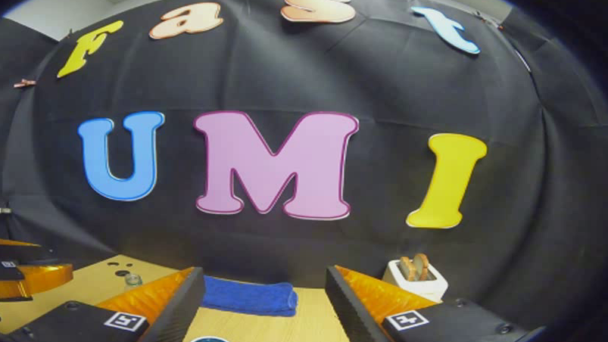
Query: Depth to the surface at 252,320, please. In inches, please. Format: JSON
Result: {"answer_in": 20}
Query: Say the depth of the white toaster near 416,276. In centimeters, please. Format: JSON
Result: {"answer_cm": 52}
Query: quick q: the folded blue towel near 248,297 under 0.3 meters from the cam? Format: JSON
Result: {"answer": false}
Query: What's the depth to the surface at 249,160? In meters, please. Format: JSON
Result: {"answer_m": 0.56}
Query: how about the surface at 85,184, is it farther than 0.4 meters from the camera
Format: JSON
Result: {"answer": true}
